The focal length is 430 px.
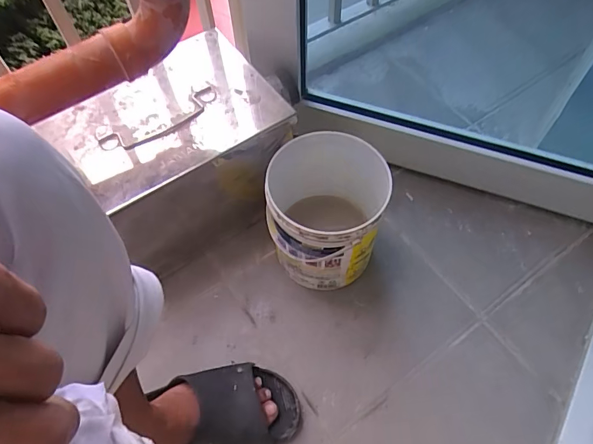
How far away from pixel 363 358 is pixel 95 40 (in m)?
0.551

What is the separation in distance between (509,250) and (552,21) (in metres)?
0.559

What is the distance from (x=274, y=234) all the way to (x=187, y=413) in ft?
0.871

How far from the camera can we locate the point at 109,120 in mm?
610

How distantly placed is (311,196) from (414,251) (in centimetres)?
19.7

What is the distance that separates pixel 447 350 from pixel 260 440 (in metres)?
0.305

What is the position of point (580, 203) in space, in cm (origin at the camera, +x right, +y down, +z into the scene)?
(46.5, -3.0, 70.9)

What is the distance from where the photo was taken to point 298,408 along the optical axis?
1.996 feet

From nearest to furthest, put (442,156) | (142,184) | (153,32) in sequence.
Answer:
(153,32) < (142,184) < (442,156)

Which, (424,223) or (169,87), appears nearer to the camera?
(169,87)

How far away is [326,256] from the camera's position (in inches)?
23.29

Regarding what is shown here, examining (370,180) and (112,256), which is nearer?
(112,256)

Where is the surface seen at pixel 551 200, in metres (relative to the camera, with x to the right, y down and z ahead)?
(0.434, -0.037, 0.737)

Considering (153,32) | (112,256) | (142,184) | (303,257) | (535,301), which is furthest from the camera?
(535,301)

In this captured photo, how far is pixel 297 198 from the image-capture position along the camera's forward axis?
2.491 feet

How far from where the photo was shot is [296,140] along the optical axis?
0.627 m

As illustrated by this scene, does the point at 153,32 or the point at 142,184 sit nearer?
the point at 153,32

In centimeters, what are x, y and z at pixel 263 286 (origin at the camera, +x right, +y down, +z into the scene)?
(-5.4, 10.7, 71.1)

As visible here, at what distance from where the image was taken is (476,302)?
69.8cm

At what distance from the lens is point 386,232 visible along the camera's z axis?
72.4cm

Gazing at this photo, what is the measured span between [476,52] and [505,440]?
0.778 meters

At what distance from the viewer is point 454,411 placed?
0.615 metres

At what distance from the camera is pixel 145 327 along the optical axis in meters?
0.394
